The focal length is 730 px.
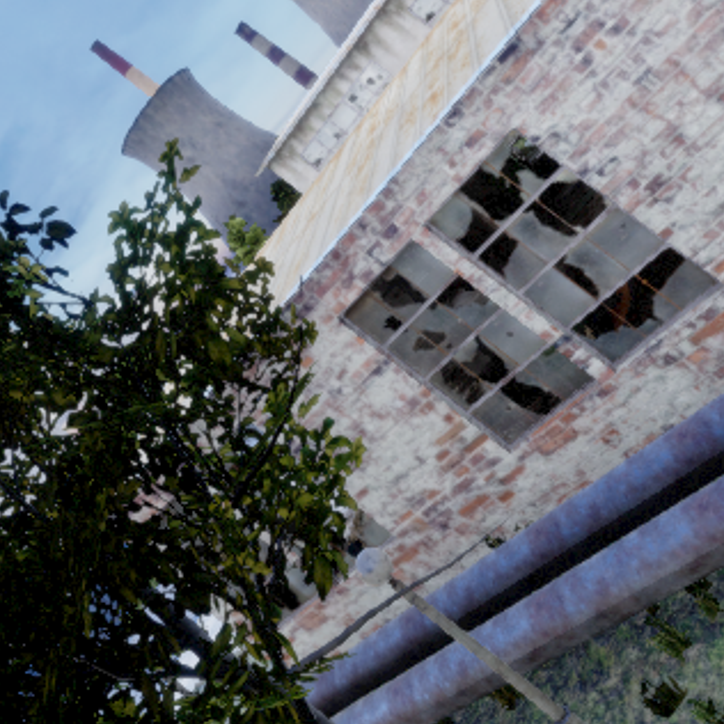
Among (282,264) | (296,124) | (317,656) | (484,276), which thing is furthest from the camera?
(296,124)

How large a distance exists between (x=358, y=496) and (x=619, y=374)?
14.8 feet

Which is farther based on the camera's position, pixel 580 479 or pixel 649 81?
pixel 580 479

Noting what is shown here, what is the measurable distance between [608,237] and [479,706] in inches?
388

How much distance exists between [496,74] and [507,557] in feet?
18.8

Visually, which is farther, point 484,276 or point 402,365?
point 402,365

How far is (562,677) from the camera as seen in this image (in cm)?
989

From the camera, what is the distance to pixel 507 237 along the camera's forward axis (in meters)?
19.4

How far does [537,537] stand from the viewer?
944 centimetres

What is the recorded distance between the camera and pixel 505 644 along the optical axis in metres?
8.84

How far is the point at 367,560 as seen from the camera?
6814mm

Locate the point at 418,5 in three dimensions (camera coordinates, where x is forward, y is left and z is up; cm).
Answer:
(4309, -351, 2185)

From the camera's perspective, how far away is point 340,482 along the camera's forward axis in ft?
20.0

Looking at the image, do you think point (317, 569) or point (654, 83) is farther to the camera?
point (654, 83)

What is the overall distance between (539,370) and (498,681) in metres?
7.33

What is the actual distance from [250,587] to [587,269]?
12.9 meters

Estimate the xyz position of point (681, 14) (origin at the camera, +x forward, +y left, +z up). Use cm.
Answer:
(807, -340, 377)

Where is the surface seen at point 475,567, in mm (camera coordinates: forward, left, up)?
(10085, -1281, -2407)

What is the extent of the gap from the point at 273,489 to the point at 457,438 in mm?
5028

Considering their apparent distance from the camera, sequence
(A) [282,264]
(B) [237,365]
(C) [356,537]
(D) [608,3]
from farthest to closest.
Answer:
1. (C) [356,537]
2. (A) [282,264]
3. (D) [608,3]
4. (B) [237,365]

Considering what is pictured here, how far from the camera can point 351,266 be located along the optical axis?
10.5 m

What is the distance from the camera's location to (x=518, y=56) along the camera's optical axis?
28.0 feet

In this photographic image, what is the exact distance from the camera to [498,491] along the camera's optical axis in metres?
12.0
